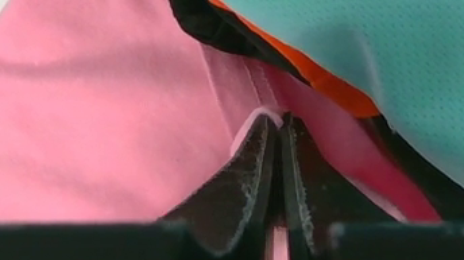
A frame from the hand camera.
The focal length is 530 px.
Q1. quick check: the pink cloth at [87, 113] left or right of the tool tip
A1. left

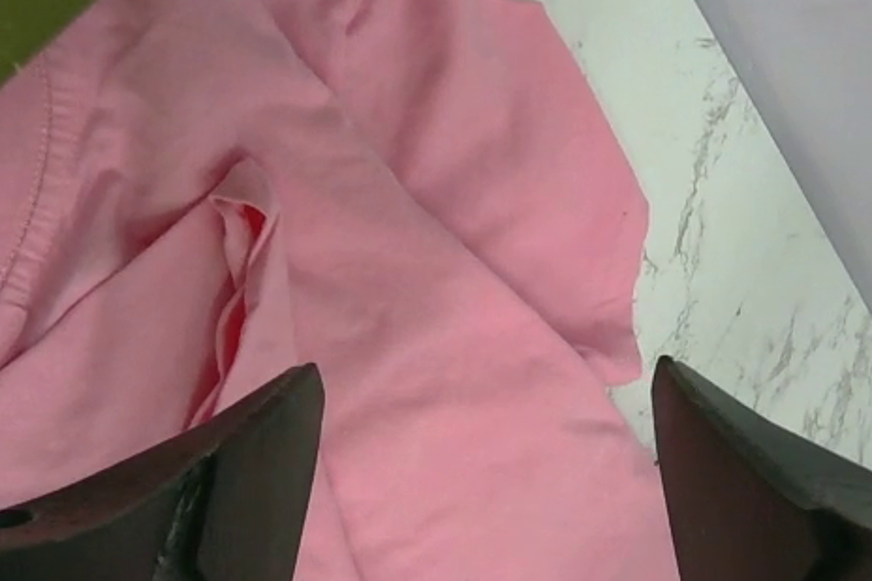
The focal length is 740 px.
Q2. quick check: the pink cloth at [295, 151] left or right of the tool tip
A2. left

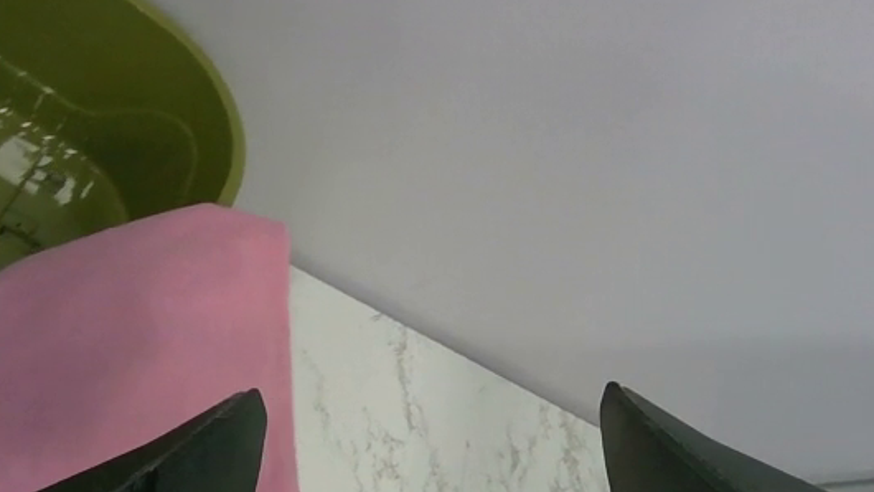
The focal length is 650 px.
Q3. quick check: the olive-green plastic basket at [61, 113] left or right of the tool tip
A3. left

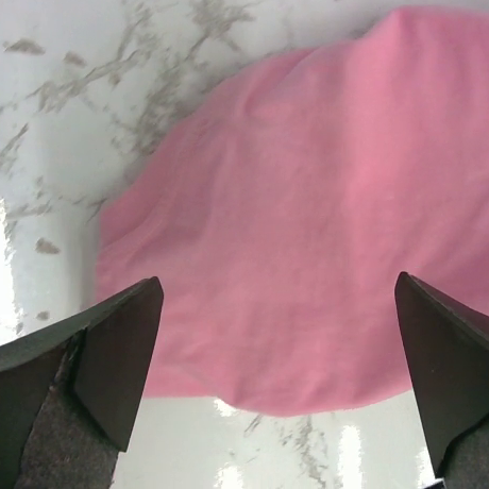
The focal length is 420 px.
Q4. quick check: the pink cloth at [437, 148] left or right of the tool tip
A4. right

